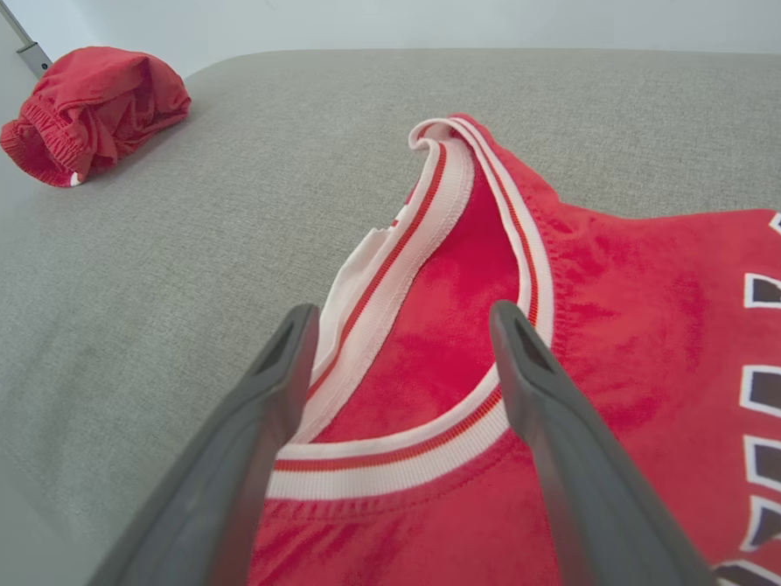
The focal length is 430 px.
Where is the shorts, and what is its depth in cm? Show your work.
Pixel: (94, 109)
Opposite edges: (56, 60), (123, 158)
Apparent span = √((123 − 56)² + (158 − 60)²) = 119 px
Physical span ≈ 9.7 cm
Distance = focal length × physical span / apparent span = 430 × 9.7 / 119 = 35.1 cm
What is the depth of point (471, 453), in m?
0.134
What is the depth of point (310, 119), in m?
0.345
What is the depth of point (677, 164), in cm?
22.6
